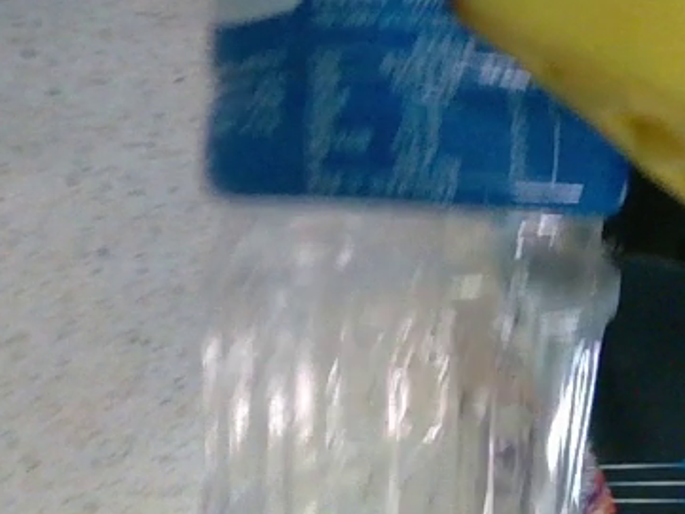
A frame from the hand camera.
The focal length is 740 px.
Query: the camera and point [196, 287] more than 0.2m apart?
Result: yes
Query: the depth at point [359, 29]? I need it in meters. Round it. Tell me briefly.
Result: I'd say 0.09m.
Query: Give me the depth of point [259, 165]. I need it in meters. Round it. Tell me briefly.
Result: It's about 0.09m away.
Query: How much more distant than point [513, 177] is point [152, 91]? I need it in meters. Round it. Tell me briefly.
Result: Around 0.25m, I think.
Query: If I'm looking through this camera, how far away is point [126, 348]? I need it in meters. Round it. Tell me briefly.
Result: Looks like 0.30m.
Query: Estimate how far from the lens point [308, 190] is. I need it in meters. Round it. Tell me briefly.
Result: Around 0.09m.
